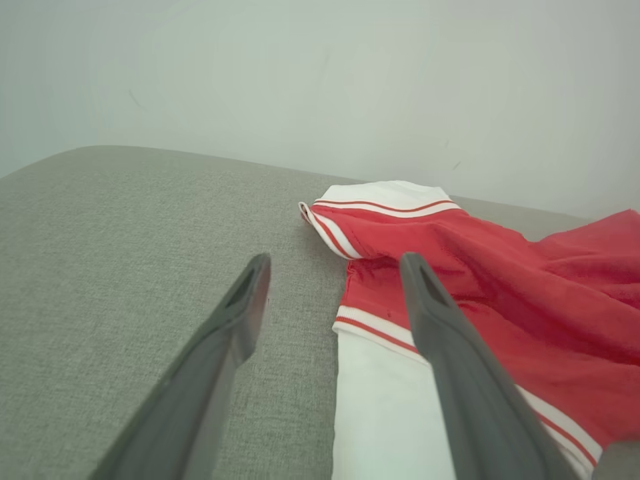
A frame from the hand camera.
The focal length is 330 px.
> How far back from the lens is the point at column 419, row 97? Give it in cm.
56 centimeters
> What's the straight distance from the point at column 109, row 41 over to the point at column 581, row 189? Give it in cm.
90 centimeters
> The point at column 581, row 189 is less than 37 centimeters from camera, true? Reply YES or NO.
NO
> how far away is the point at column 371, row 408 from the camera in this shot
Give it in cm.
18 centimeters
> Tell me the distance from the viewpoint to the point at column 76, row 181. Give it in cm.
34 centimeters
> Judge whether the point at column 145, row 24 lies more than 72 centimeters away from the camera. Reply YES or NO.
NO
